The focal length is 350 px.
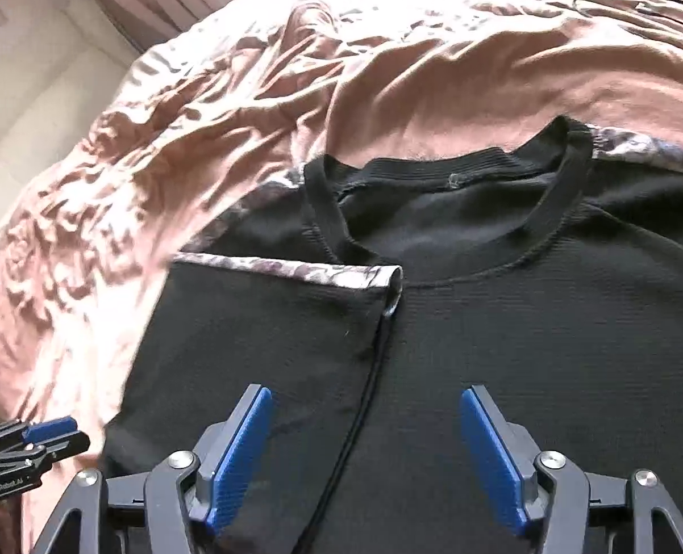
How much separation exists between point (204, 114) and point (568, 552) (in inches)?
22.27

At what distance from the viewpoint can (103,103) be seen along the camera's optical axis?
3.170 feet

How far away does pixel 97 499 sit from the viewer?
0.184ft

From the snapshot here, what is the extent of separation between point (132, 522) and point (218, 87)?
22.77 inches

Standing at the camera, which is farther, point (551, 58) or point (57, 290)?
point (57, 290)

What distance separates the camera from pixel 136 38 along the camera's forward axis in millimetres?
974

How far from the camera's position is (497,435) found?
82 millimetres

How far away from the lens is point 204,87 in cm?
52.7

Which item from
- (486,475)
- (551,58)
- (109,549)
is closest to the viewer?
(109,549)

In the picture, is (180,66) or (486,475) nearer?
(486,475)

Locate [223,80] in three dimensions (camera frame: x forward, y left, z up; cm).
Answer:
(49.2, 19.0, 31.2)

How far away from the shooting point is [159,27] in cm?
95.1

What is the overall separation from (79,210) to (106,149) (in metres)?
0.189

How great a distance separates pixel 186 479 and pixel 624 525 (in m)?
0.102

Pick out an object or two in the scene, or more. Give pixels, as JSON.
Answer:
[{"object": "round neckline", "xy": [558, 201]}]

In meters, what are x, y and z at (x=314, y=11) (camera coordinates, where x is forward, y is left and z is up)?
(0.402, 0.045, 0.371)

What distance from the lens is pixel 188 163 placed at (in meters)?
0.363

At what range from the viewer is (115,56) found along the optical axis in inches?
38.22
